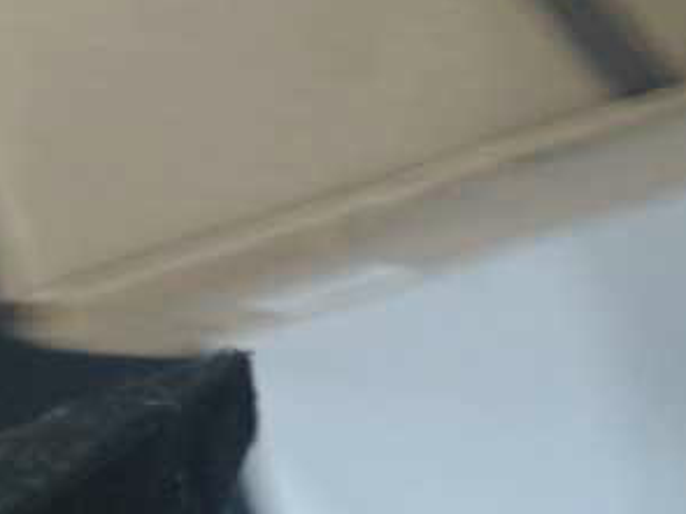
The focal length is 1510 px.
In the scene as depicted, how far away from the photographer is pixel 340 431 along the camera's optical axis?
1.003 ft

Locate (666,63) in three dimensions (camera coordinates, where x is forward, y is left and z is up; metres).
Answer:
(0.193, -0.042, 0.025)

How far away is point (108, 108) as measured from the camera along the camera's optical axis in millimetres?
198

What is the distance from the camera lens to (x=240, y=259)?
0.653ft

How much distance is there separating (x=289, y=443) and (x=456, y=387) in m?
0.036

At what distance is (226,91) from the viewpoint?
197mm

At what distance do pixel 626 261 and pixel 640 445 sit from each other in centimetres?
3.7

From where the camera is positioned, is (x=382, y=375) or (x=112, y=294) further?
(x=382, y=375)

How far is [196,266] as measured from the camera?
198 millimetres

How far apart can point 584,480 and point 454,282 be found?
47 mm

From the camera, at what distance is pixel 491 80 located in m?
0.195

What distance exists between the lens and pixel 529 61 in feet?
0.639

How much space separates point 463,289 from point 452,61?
0.364 feet

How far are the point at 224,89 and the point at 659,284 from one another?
127mm

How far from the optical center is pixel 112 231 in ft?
0.647

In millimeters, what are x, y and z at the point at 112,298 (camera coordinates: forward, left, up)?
(198, 29, -5)

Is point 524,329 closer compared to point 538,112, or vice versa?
point 538,112

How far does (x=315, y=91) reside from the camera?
7.72 inches

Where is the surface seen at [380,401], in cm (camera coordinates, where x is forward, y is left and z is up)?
(30.4, -0.7, -2.9)

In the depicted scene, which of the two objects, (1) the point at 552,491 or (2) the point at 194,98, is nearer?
(2) the point at 194,98

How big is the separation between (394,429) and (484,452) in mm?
19
